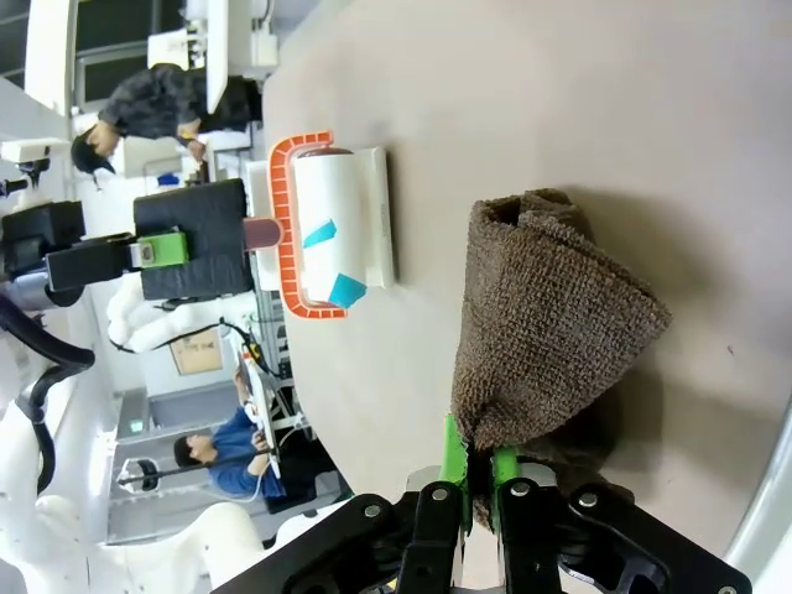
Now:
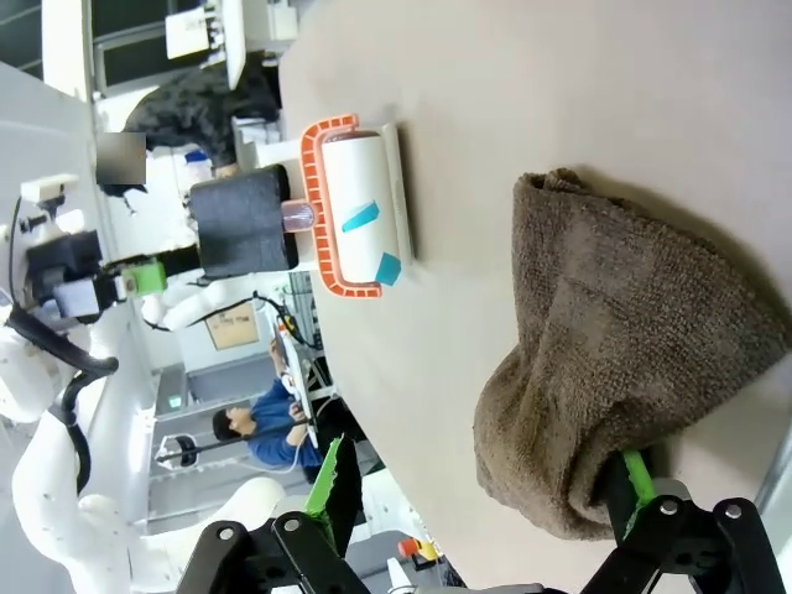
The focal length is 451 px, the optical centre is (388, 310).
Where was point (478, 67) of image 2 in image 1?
[473, 89]
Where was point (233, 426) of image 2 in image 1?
[193, 454]
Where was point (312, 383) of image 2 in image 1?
[275, 412]
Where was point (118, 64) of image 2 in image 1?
[98, 80]
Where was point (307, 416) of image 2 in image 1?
[270, 445]
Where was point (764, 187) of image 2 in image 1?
[753, 199]
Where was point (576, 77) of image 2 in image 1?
[572, 99]
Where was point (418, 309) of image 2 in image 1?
[398, 332]
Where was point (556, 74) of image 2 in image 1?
[552, 96]
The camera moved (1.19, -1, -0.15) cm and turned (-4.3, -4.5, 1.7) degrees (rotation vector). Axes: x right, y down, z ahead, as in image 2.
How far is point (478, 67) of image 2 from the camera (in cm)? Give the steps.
In image 1: (473, 89)
Lens distortion: too large to triangulate
Depth: about 20.2 cm
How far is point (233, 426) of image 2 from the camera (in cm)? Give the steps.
In image 1: (193, 454)
Lens distortion: too large to triangulate
Depth: about 261.7 cm
